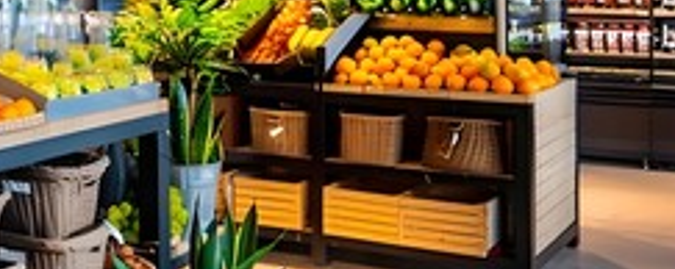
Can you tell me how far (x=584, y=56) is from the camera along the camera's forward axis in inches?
392

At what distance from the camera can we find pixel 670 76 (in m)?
9.55

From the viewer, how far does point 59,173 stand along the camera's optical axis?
287 centimetres

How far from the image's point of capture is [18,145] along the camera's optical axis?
2.56 meters

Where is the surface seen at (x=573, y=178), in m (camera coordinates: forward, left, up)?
(6.38, -1.27, -0.24)

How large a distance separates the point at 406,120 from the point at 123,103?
3.15 m

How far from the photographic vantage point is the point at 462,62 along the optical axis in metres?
5.73

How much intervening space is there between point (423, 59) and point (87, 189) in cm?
306

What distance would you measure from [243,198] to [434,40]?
1.33 m

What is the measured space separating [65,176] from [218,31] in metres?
1.56

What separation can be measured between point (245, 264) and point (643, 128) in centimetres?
669

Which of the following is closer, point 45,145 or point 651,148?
point 45,145

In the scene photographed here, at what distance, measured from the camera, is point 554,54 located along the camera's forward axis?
644 centimetres

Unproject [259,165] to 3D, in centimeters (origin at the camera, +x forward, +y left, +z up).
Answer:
(630, 43, -17)

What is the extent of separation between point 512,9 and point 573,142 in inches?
33.2

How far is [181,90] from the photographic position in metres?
4.10

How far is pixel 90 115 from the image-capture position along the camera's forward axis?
9.42ft

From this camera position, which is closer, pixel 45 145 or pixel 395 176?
pixel 45 145

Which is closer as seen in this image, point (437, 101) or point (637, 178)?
point (437, 101)

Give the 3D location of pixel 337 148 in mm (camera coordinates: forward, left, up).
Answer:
(6008, 4, -72)

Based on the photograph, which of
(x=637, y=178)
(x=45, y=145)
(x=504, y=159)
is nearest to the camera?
(x=45, y=145)

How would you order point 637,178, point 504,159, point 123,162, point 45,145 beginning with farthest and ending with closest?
point 637,178 > point 504,159 > point 123,162 > point 45,145

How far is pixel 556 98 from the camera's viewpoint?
19.5 feet
